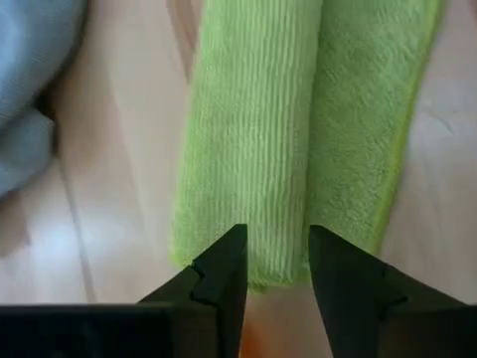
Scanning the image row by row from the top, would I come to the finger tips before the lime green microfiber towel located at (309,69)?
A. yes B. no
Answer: B
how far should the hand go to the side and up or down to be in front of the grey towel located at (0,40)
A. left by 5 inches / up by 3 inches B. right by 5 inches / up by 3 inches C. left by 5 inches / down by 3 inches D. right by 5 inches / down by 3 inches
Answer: A
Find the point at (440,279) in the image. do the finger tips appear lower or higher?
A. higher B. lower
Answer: A
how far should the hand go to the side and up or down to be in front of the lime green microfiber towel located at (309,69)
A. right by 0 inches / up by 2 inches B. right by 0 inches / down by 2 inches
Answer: A
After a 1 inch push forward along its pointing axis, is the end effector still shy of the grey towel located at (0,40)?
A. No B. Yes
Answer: B
